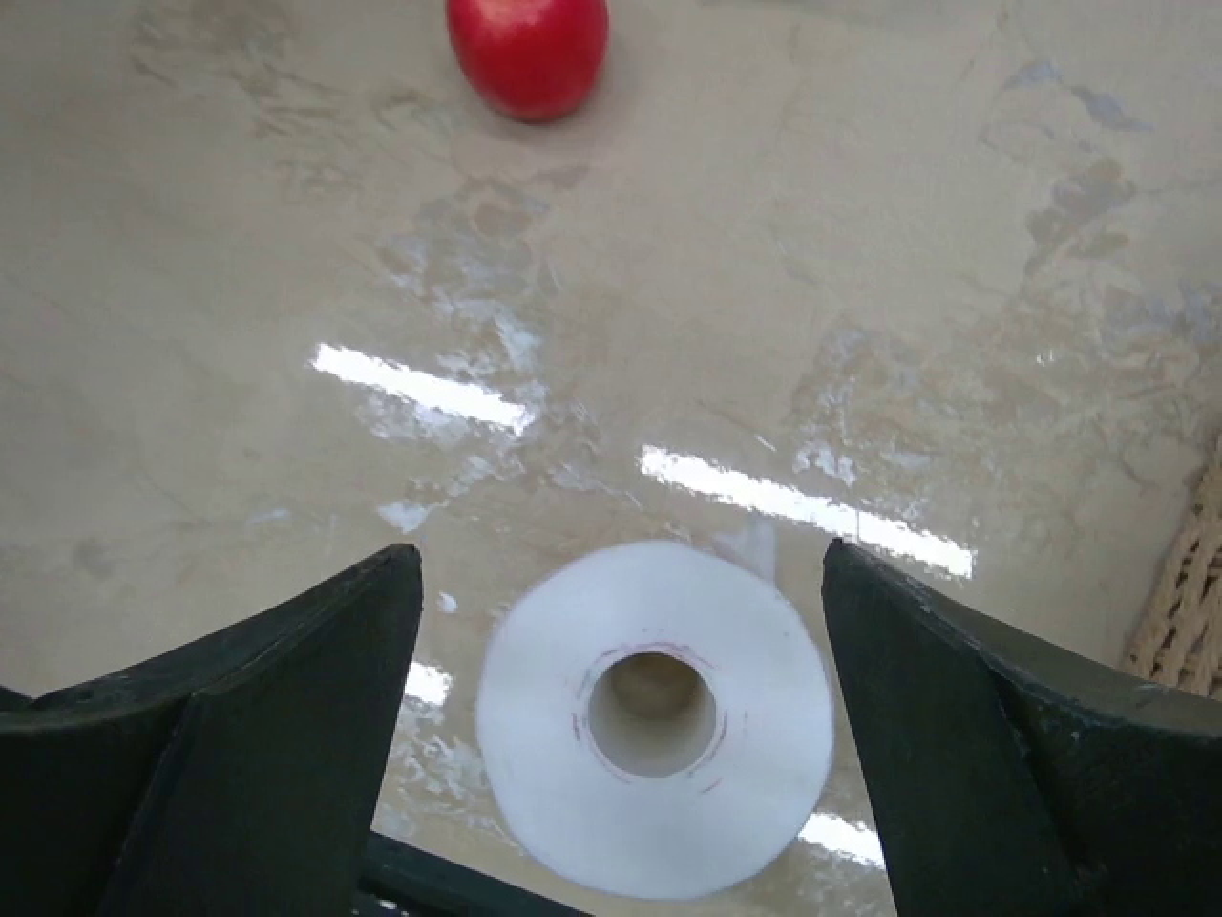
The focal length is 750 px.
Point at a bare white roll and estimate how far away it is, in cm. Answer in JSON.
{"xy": [634, 807], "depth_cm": 22.6}
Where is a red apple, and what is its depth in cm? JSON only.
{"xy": [527, 52], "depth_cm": 33.7}
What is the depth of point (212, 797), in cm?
7.6
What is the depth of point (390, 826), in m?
0.34
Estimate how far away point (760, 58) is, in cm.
39.0
